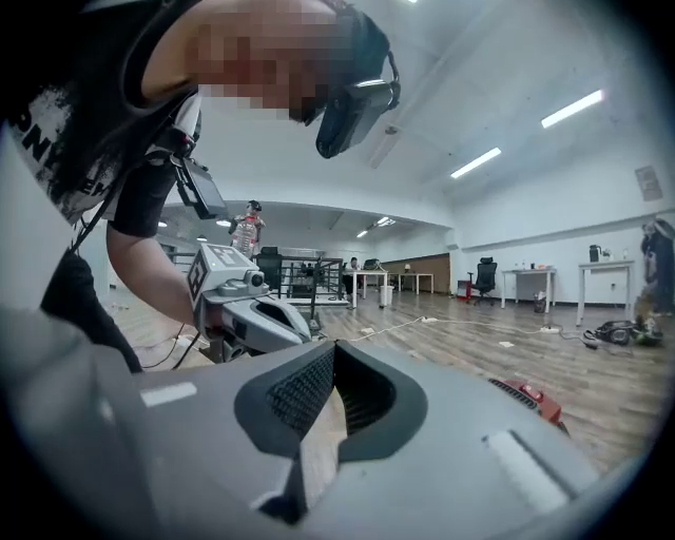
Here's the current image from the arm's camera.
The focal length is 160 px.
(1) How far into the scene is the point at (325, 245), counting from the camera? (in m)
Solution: The depth is 5.579 m.
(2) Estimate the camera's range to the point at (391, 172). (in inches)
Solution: 153.9 in.
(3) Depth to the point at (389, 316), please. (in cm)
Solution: Maybe 237.5 cm.
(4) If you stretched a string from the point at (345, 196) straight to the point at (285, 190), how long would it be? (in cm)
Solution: Straight line: 136.4 cm.
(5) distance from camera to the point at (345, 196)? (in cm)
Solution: Looks like 354.0 cm.
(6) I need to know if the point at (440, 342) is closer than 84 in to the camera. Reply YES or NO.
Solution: YES
